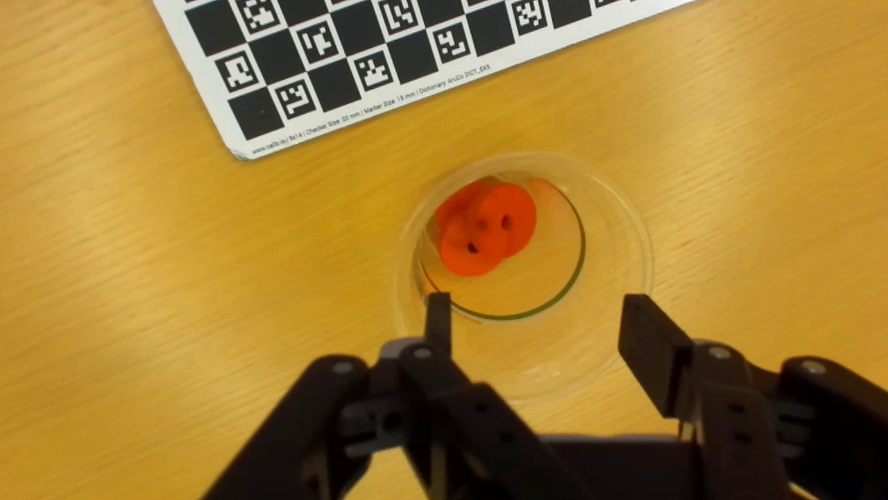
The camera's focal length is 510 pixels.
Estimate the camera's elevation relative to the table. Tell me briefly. It's 27.0 cm up.
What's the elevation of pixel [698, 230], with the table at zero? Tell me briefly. Its height is 0.0 cm.
